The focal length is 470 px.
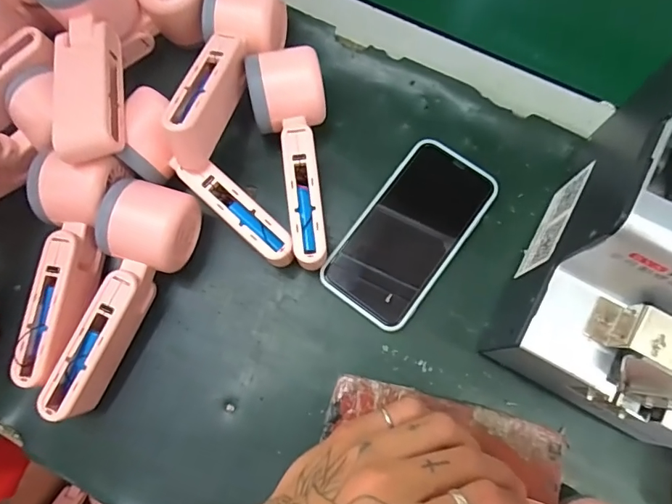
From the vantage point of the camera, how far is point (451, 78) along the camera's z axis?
39.0cm

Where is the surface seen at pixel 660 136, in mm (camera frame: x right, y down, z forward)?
(158, -56, 229)

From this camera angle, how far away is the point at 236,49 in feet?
1.111

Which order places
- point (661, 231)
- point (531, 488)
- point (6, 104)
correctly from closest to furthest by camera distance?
point (661, 231) < point (531, 488) < point (6, 104)

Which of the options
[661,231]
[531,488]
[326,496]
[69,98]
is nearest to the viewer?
[661,231]

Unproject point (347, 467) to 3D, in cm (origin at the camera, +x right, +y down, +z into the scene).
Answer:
(0.6, 11.0, 23.9)

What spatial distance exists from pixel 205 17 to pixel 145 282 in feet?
0.672

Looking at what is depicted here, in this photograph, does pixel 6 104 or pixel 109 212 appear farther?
pixel 6 104

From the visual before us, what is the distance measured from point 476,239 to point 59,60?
1.067 feet

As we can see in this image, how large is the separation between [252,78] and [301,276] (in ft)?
0.490

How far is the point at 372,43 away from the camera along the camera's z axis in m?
0.395

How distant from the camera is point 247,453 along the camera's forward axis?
0.334 metres

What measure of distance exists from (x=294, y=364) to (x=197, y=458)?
96 mm

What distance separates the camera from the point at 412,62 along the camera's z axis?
0.392m

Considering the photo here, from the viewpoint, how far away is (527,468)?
283 mm

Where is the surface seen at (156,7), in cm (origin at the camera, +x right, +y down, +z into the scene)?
(-13.9, -18.9, 36.2)

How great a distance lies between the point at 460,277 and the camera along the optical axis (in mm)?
348

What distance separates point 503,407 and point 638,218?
0.175 m

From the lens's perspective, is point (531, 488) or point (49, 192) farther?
point (49, 192)

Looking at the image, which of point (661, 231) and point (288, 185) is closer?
point (661, 231)

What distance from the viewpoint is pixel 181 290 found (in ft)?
1.164

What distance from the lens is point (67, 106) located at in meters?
0.309

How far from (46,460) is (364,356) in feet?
0.758
